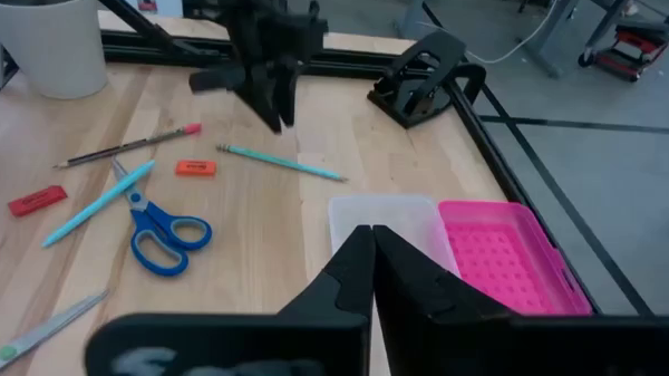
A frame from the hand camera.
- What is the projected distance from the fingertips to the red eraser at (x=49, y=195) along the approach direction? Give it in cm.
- 26.8 centimetres
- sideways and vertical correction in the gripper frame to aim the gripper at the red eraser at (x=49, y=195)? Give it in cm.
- 32.8 centimetres to the left, 10.3 centimetres down
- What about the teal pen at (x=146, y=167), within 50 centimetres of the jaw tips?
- yes
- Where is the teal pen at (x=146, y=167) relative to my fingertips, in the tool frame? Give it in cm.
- 24.3 centimetres to the left, 8.9 centimetres down, 32.1 centimetres forward
